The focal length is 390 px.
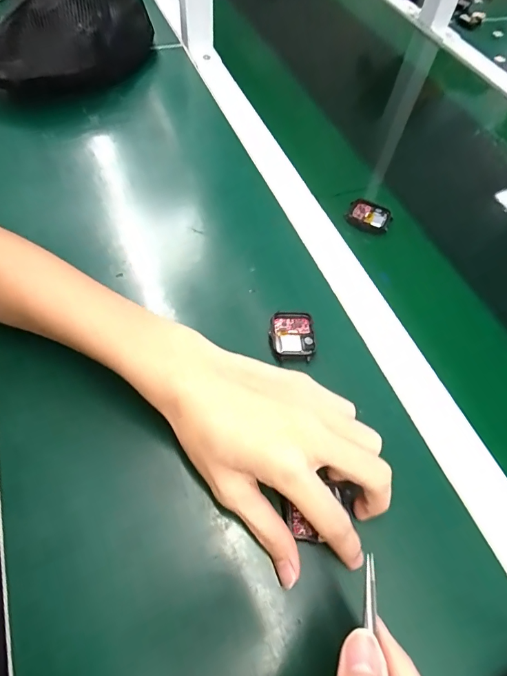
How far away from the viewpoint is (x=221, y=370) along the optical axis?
25.3 centimetres

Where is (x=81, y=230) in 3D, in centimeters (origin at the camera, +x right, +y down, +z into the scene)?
(-17.5, -10.9, 39.9)

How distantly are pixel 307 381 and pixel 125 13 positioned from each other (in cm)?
59.2

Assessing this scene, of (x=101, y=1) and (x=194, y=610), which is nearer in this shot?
(x=194, y=610)

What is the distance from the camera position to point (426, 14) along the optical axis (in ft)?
2.27

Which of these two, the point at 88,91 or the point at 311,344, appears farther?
the point at 88,91

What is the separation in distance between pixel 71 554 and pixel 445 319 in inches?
40.09

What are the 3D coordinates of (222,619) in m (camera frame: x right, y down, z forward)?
(-0.019, 0.176, 0.246)

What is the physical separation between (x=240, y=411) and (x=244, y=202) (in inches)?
18.88

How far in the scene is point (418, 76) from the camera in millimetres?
756

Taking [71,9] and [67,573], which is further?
[71,9]

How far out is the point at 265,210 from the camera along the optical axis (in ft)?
2.14

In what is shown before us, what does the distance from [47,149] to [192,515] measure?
0.44m

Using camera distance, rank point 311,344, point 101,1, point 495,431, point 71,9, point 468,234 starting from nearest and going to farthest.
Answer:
point 311,344 → point 71,9 → point 101,1 → point 495,431 → point 468,234

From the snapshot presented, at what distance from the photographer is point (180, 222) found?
0.63 meters

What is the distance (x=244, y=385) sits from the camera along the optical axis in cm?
24.4

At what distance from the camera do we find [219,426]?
235mm

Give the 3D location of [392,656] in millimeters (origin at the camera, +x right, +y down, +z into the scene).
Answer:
(62, 143, 176)

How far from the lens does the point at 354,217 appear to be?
0.42m

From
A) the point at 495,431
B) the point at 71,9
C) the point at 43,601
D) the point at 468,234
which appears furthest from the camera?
the point at 468,234

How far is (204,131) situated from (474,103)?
3.662 ft

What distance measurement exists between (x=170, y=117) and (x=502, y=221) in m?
1.14

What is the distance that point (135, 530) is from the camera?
265mm
